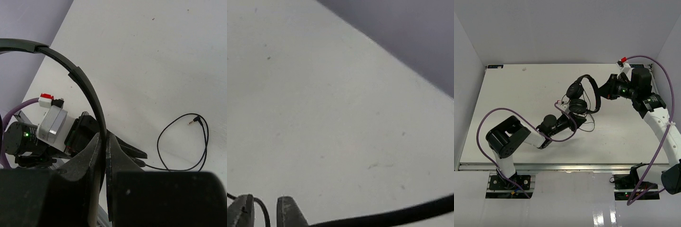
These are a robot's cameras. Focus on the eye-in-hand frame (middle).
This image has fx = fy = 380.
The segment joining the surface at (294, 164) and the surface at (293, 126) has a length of 4.7 cm.
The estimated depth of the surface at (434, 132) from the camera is 48.7 cm.
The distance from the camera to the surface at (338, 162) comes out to 35.7 cm.
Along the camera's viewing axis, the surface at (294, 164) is 32.5 cm out.
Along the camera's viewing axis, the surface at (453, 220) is 38.6 cm out.
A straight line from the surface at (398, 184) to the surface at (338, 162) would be 6.8 cm long.
